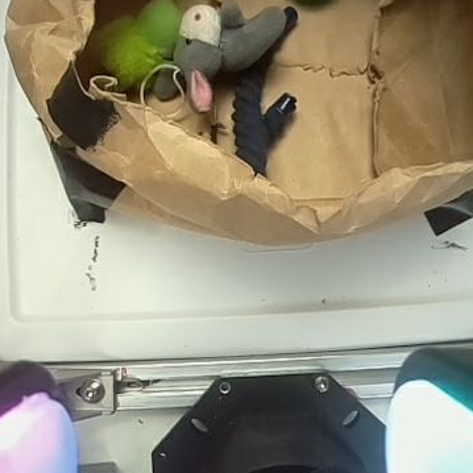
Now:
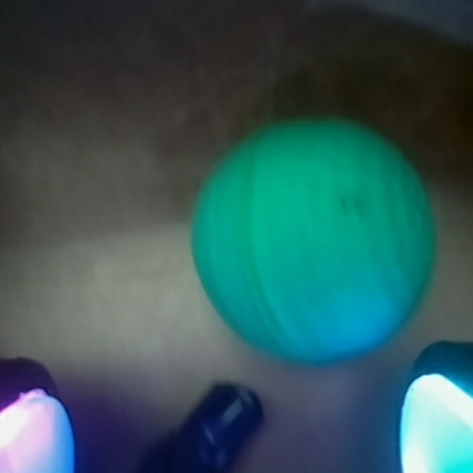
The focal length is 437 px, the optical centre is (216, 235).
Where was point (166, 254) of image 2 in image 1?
out of view
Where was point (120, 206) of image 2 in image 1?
out of view
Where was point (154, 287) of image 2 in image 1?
out of view
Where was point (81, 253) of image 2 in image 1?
out of view
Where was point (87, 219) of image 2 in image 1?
out of view
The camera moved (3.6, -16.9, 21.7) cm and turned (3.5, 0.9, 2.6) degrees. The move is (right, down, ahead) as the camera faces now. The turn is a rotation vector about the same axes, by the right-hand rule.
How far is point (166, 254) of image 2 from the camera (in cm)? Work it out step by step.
In image 1: out of view, so can't triangulate
Depth by eye ≈ 9.7 cm
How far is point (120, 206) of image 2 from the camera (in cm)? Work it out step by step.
In image 1: out of view, so can't triangulate
Depth by eye ≈ 9.6 cm
